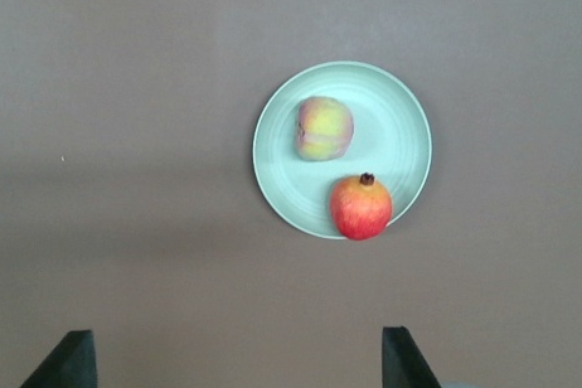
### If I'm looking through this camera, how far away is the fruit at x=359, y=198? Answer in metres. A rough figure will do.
0.59 m

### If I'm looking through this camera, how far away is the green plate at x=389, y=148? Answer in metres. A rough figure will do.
0.63 m

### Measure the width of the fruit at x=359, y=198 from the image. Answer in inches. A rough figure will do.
3 in

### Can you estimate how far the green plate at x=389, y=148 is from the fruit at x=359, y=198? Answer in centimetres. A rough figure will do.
9 cm

